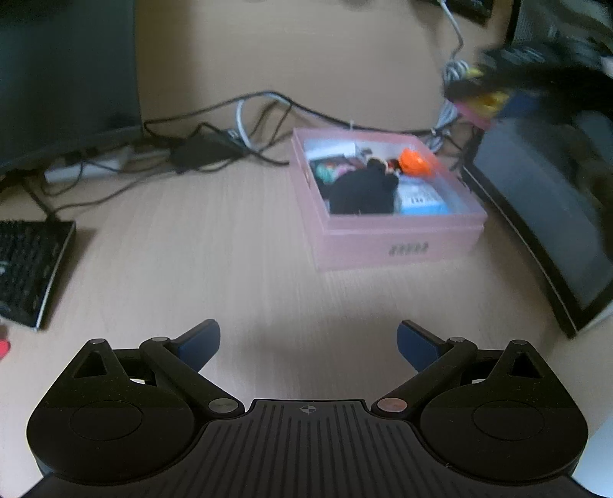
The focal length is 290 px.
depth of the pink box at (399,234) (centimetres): 26.9
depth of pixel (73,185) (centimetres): 36.1
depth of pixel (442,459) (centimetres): 4.1
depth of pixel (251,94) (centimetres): 36.3
